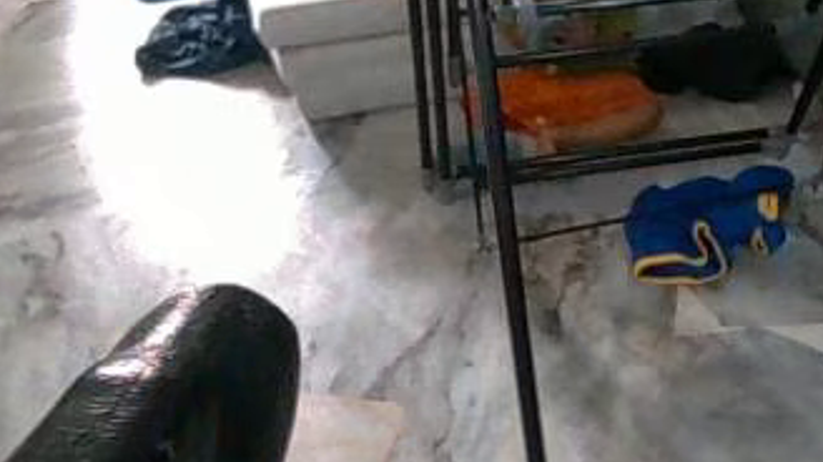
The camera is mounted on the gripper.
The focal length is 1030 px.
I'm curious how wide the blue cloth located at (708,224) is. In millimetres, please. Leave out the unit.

227

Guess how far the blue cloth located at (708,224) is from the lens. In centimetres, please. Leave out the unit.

139.4

